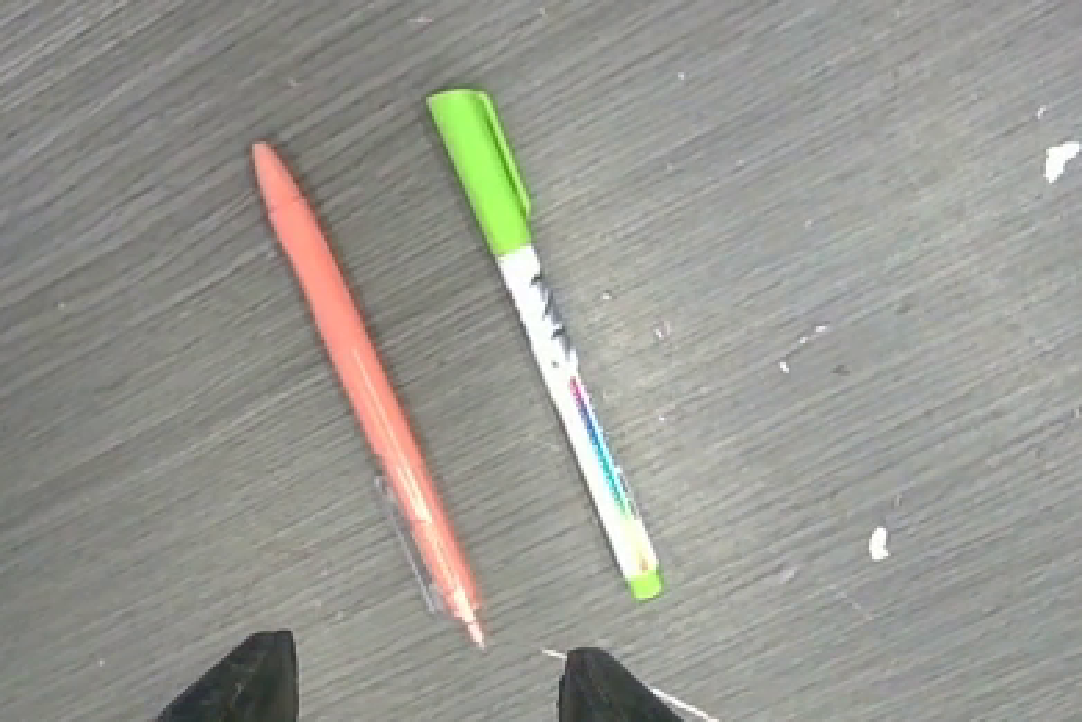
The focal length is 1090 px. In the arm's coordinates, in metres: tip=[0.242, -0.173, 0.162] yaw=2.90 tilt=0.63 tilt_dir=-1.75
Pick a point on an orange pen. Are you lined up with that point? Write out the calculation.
Orange pen: pixel (446, 576)
Going straight down, the gripper lands at: (446, 447)
Gap right in the picture ≈ 0.001 m
Gap up in the picture ≈ -0.034 m
Picture right, in the arm's axes = (cos(yaw), sin(yaw)) = (cos(2.90), sin(2.90)) = (-0.971, 0.239)
Picture up, in the arm's axes = (-sin(yaw), cos(yaw)) = (-0.239, -0.971)
Move = gap right × picture right + gap up × picture up = 0.001 × (-0.971, 0.239) + (-0.034) × (-0.239, -0.971) = (0.007, 0.033) m
Goal = tip + move = (0.242, -0.173) + (0.007, 0.033) = (0.249, -0.140) m
Distance to move = √(0.007² + 0.033²) = 0.034 m
Lined up (within 0.02 m)? 0.034 ≥ 0.02, so no
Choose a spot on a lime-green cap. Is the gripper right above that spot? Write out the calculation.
Lime-green cap: pixel (466, 117)
Going straight down, the gripper lands at: (446, 447)
Gap right in the picture ≈ 0.004 m
Gap up in the picture ≈ 0.083 m
Picture right, in the arm's axes = (cos(yaw), sin(yaw)) = (cos(2.90), sin(2.90)) = (-0.971, 0.239)
Picture up, in the arm's axes = (-sin(yaw), cos(yaw)) = (-0.239, -0.971)
Move = gap right × picture right + gap up × picture up = 0.004 × (-0.971, 0.239) + 0.083 × (-0.239, -0.971) = (-0.024, -0.080) m
Goal = tip + move = (0.242, -0.173) + (-0.024, -0.080) = (0.218, -0.253) m
Distance to move = √((-0.024)² + (-0.080)²) = 0.084 m
Lined up (within 0.02 m)? 0.084 ≥ 0.02, so no
